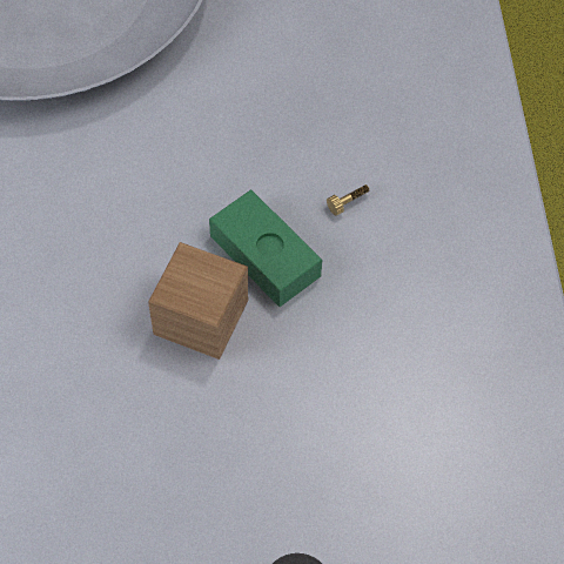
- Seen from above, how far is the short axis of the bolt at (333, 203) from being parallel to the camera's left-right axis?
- approx. 56 degrees
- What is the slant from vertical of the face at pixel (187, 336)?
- approx. 0 degrees
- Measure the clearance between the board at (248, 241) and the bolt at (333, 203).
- approx. 3 cm
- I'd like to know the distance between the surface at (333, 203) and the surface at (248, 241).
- approx. 6 cm
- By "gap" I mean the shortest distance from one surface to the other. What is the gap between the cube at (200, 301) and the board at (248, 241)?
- approx. 1 cm
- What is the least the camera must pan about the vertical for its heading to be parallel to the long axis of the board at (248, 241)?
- approx. 42 degrees
